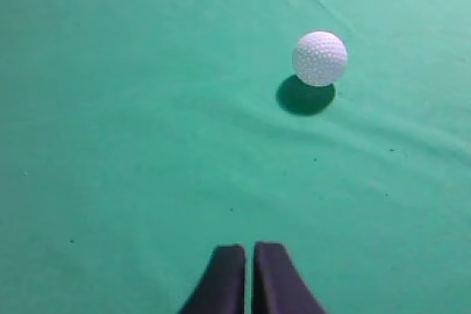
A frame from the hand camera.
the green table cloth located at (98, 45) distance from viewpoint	18 inches.
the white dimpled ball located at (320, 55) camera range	16 inches.
